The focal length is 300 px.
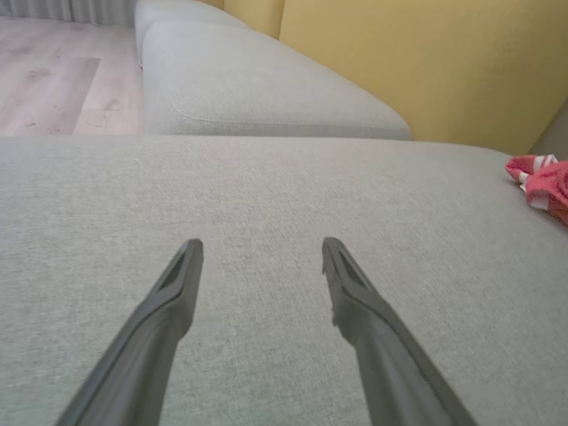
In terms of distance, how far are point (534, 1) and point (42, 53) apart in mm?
2359

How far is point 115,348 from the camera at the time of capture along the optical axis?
0.060 metres

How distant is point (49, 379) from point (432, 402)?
0.487 ft

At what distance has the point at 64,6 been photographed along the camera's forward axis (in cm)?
263.0

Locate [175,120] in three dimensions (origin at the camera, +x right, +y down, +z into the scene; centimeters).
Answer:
(-18.8, -16.0, 51.5)

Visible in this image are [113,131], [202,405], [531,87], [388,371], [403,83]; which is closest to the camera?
[388,371]

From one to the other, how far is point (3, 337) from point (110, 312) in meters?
0.047

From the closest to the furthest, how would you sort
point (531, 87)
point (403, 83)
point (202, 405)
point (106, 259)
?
point (202, 405) → point (106, 259) → point (531, 87) → point (403, 83)

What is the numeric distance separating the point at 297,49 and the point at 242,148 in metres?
1.150

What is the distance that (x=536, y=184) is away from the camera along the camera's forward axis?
349 millimetres

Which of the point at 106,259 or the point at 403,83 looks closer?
the point at 106,259

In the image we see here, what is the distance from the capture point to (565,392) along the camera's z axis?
0.580 feet

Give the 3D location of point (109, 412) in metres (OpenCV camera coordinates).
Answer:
(-0.030, 0.035, 0.048)

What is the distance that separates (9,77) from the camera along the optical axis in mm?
1347

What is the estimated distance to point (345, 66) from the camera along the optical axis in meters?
0.995

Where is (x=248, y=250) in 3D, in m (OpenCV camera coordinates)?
(-0.024, 0.025, 0.201)

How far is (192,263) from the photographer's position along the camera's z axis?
0.089 meters

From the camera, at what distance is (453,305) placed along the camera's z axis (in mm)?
204

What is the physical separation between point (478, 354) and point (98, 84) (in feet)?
5.997

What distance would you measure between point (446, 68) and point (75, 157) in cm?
73.1

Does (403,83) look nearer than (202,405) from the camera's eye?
No

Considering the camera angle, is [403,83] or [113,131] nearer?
[403,83]

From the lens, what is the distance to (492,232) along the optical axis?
11.35 inches
